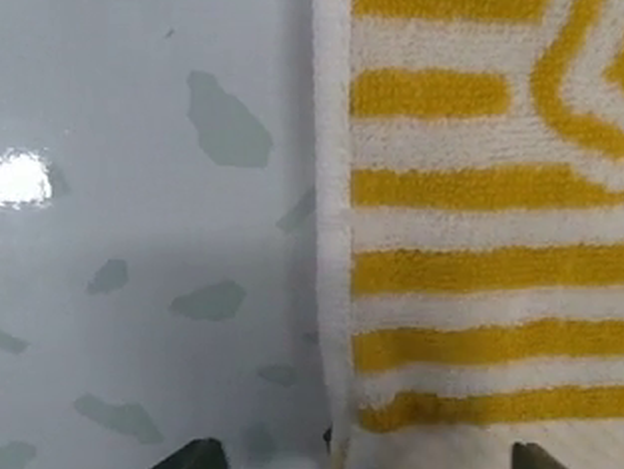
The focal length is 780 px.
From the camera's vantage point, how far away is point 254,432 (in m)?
0.164

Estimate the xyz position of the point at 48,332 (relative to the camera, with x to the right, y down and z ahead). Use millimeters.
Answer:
(-49, 19, 151)

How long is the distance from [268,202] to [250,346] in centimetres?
3.0

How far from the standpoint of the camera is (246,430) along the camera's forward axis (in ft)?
0.535

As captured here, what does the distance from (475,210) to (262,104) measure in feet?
0.140

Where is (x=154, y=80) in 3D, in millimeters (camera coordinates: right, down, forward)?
(-26, -25, 139)

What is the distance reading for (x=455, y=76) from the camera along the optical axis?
135mm

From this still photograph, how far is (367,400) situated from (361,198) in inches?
1.67

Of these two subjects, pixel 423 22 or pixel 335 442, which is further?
pixel 335 442

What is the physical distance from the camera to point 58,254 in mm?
147

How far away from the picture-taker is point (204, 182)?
0.146 metres

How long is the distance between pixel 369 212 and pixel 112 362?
0.058 metres

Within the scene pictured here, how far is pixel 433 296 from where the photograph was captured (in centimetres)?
14.8

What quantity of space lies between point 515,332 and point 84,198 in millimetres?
85

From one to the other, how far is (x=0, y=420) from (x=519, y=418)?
104 mm

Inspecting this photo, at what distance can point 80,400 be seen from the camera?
0.513 feet

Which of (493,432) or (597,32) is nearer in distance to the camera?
(597,32)

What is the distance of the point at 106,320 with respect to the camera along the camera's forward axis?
152 millimetres

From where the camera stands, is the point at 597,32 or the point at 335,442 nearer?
the point at 597,32

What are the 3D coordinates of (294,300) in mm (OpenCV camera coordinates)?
(-3, 13, 155)

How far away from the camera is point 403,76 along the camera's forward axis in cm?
13.4
